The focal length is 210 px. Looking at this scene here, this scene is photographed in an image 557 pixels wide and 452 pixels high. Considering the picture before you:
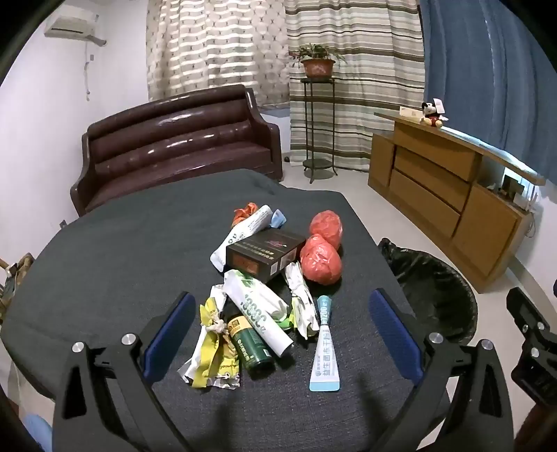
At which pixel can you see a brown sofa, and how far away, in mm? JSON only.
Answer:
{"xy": [181, 139], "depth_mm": 1628}

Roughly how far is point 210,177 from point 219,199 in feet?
0.54

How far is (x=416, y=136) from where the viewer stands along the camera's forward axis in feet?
3.09

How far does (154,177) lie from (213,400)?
160.2 centimetres

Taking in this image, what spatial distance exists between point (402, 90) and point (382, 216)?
43.54 inches

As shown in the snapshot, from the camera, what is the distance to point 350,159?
6.067ft

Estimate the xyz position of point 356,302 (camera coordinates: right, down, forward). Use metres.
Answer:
(0.070, 0.066, 0.185)

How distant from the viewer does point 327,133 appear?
5.799ft

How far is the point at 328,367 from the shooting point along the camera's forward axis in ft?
0.42

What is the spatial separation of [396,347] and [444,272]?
1.210 feet

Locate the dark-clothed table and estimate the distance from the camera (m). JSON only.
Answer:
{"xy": [122, 261], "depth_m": 0.249}

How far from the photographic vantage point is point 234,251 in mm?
194

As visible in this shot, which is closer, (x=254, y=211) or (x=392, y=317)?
(x=392, y=317)

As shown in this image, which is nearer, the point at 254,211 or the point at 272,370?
the point at 272,370

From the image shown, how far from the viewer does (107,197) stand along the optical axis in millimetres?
1145

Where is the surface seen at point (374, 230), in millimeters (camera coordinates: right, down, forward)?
(545, -12, 1192)

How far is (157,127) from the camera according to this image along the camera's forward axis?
1.51m

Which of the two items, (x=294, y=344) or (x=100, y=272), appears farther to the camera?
(x=100, y=272)

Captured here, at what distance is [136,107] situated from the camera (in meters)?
1.35
